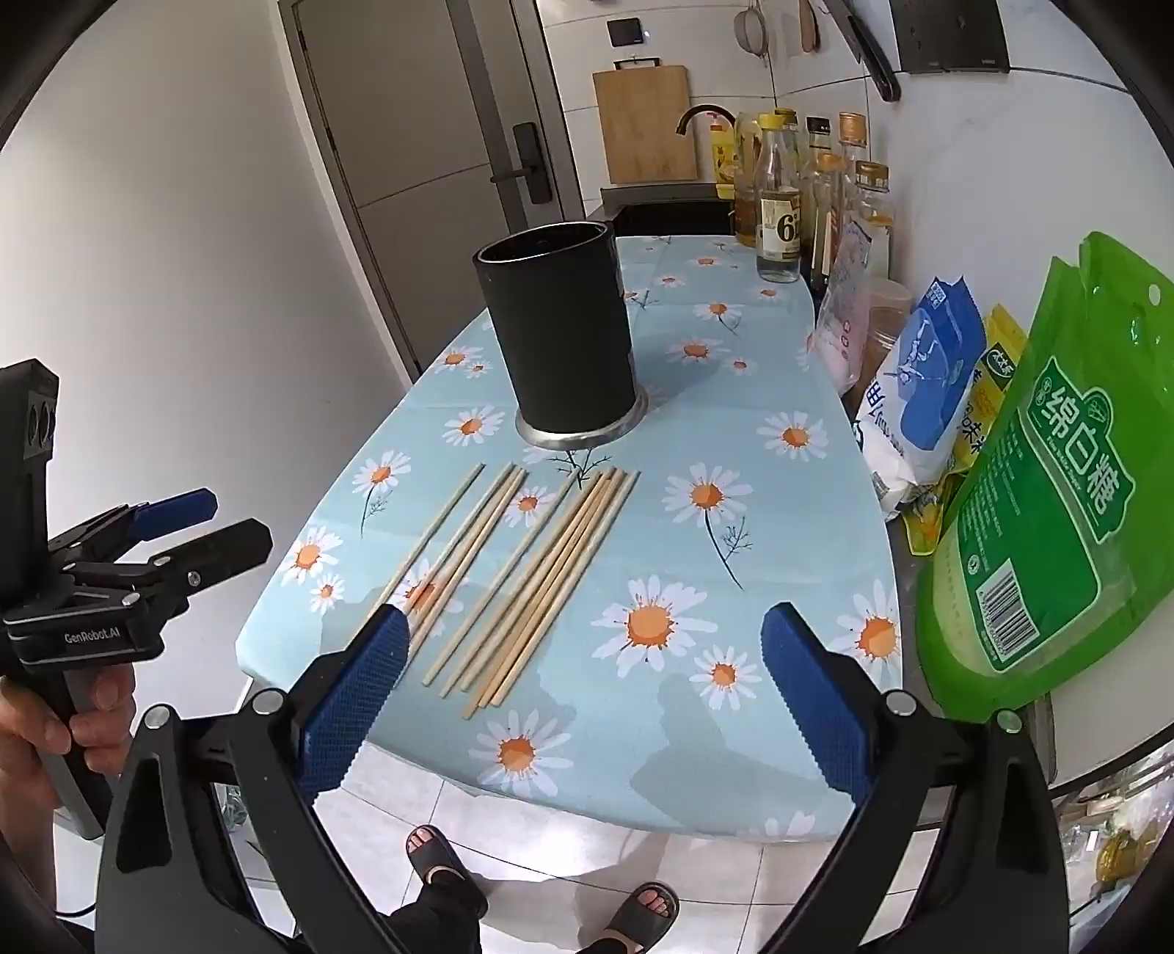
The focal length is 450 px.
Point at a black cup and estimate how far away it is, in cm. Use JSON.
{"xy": [552, 282], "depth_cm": 27.9}
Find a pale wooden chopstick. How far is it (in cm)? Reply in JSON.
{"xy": [527, 541], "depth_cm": 31.1}
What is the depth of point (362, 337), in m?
1.646
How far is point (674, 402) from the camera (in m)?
0.393
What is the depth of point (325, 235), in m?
1.332
